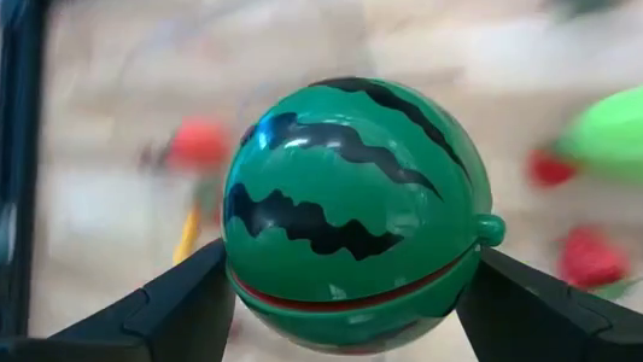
Of the spot at pixel (379, 245) and the spot at pixel (565, 112), the one with the larger depth is the spot at pixel (565, 112).
Of the spot at pixel (134, 170) and the spot at pixel (157, 313), the one with the larger depth is the spot at pixel (134, 170).
Of the spot at pixel (76, 157) and the spot at pixel (379, 9), the one with the larger depth is the spot at pixel (76, 157).
distance from the spot at pixel (157, 313) to the spot at pixel (565, 112) is roughly 25.0 cm
Measured from the camera, the spot at pixel (56, 48) is 49.3 cm away.
The real-world distance between the spot at pixel (379, 9) and the spot at pixel (56, 48) is approximately 43.2 cm.
The direct distance between the spot at pixel (134, 170) and the spot at pixel (76, 157) works out to 10.8 cm.
